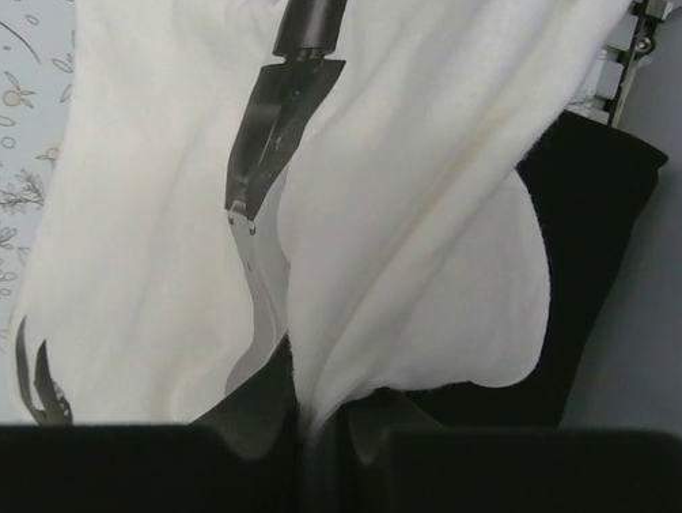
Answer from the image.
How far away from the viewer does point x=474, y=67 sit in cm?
I'd estimate 10.5 cm.
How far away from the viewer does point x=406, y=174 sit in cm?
I'd estimate 10.4 cm.
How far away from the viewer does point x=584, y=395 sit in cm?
I'd estimate 28.6 cm.
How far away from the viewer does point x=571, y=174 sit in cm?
I'd estimate 27.8 cm.
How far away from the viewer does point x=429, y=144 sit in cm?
I'd estimate 10.5 cm.
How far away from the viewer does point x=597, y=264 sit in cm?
I'd estimate 28.0 cm.
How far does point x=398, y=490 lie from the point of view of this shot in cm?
About 3.2 cm from the camera.
